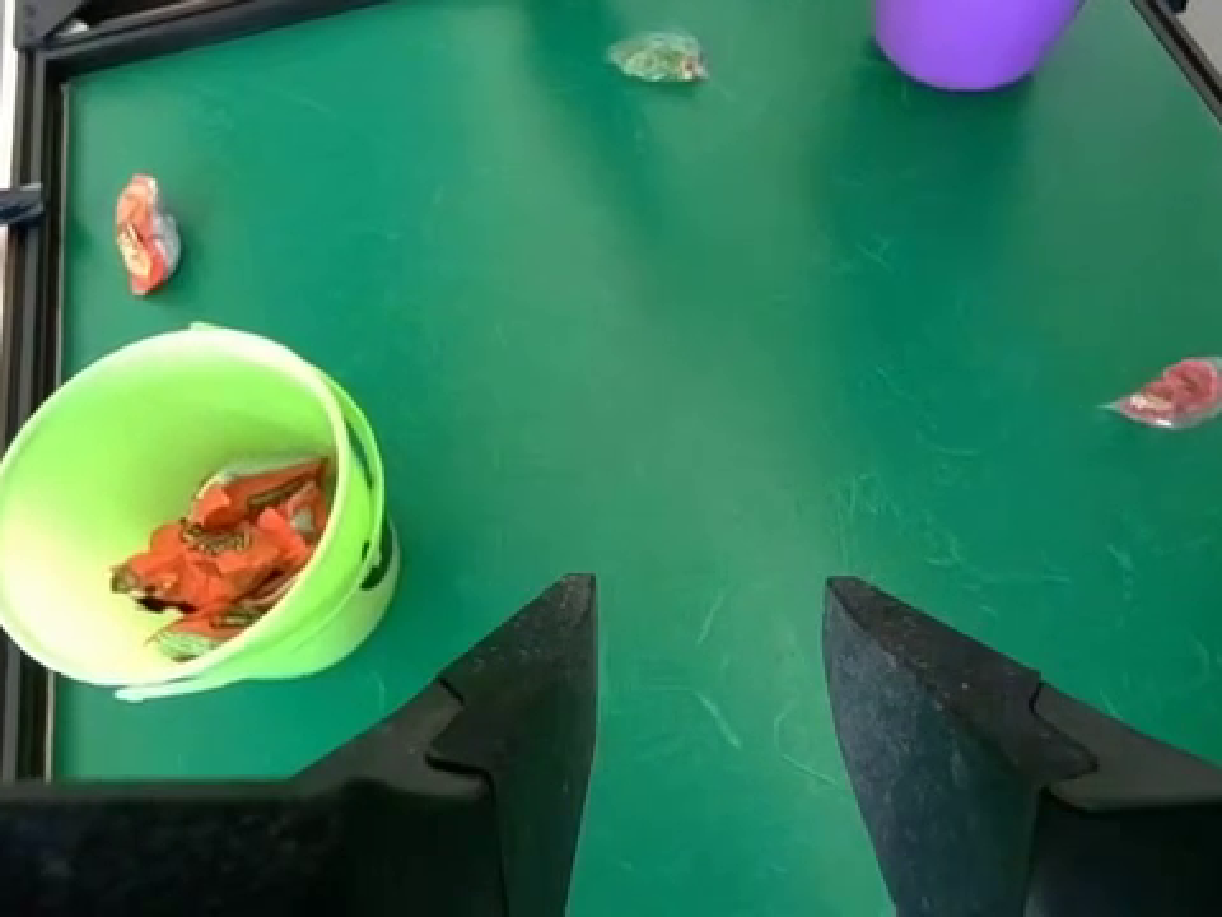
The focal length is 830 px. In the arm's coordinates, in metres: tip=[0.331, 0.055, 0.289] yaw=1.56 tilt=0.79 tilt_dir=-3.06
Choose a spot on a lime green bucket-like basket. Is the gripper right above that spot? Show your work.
Lime green bucket-like basket: pixel (174, 520)
Spot straight below the gripper: (726, 779)
Error right in the image ≈ -0.264 m
Error up in the image ≈ 0.118 m
Image right, in the arm's axes = (cos(yaw), sin(yaw)) = (cos(1.56), sin(1.56)) = (0.011, 1.000)
Image up, in the arm's axes = (-sin(yaw), cos(yaw)) = (-1.000, 0.011)
Move = error right × image right + error up × image up = -0.264 × (0.011, 1.000) + 0.118 × (-1.000, 0.011) = (-0.121, -0.263) m
New position = tip + move = (0.331, 0.055) + (-0.121, -0.263) = (0.210, -0.208) m
Length of the move = √((-0.121)² + (-0.263)²) = 0.289 m
Lined up (within 0.02 m)? 0.289 ≥ 0.02, so no
